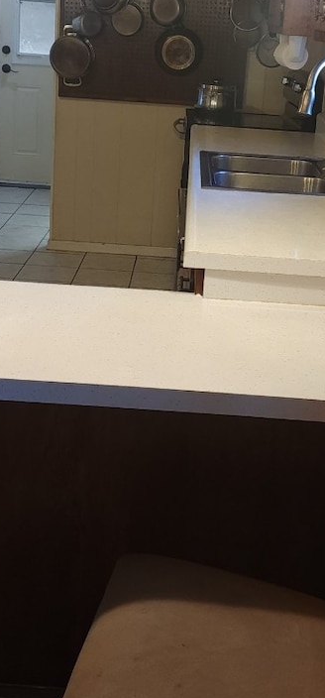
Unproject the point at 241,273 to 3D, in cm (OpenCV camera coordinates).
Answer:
(16, -15, 177)

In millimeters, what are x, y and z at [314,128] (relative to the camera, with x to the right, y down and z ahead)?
(720, -1037, 4076)

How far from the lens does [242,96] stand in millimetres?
4932

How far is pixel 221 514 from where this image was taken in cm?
175

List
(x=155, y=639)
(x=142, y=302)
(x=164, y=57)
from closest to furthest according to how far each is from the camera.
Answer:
(x=155, y=639) → (x=142, y=302) → (x=164, y=57)

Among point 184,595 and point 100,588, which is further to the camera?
point 100,588

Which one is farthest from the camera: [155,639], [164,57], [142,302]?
[164,57]

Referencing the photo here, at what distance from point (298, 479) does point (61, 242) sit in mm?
3634

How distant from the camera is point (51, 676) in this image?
1944 millimetres

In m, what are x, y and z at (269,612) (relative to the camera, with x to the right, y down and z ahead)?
(0.16, 0.38, 1.36)

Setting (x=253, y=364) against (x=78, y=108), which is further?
(x=78, y=108)

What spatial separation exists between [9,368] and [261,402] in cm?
38

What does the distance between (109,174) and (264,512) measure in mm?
3573

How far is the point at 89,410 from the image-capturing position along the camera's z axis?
5.53 feet

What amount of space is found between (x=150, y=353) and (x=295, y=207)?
3.41 feet

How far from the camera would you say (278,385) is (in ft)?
4.50

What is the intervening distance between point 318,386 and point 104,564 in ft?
2.23

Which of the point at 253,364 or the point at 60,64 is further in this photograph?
the point at 60,64

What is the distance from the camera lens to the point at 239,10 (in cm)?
466

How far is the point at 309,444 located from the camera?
66.2 inches

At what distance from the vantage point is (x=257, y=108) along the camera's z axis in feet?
16.2

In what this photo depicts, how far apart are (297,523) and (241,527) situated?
0.35ft

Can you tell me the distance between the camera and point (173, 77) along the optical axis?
15.8 ft
